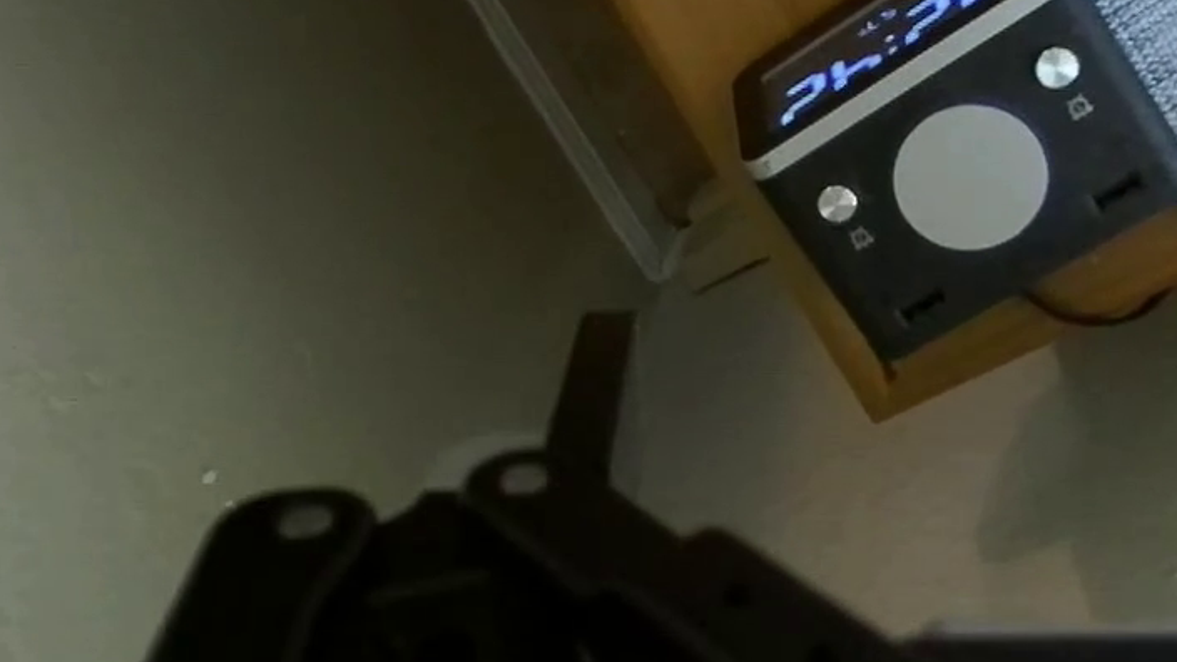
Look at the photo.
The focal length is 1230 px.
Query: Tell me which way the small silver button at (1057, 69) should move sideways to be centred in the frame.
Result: left
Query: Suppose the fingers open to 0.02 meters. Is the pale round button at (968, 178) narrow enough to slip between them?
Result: no
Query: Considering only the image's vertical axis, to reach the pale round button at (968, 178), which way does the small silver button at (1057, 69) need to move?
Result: down
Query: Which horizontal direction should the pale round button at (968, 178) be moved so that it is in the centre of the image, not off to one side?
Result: left
